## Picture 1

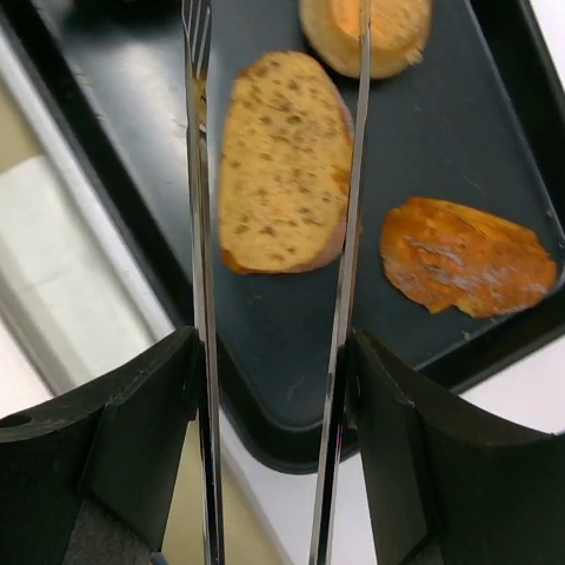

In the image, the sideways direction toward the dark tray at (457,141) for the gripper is right.
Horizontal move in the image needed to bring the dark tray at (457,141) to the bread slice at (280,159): left.
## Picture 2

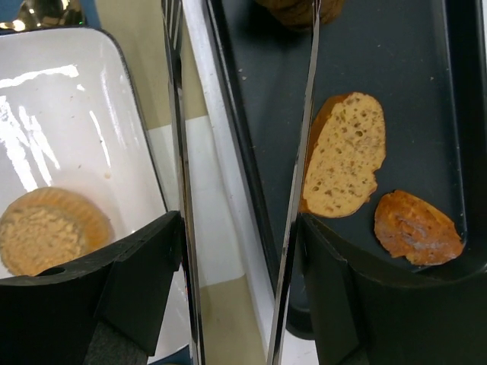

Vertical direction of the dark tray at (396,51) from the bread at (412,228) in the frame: up
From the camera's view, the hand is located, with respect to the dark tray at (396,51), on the left.
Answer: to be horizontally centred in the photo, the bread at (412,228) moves left.
